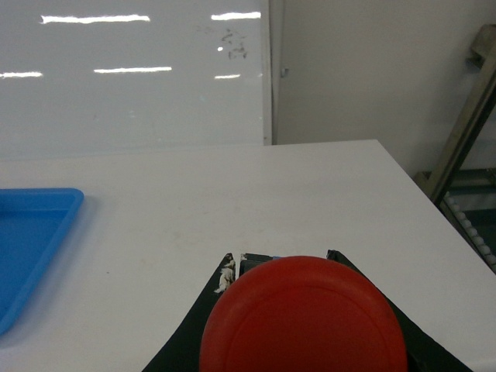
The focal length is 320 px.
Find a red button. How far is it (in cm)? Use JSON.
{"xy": [304, 319], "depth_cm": 6.3}
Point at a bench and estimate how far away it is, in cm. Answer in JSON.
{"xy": [232, 210], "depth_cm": 52.9}
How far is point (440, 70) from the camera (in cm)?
99.2
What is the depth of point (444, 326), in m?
0.39
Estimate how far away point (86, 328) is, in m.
0.37
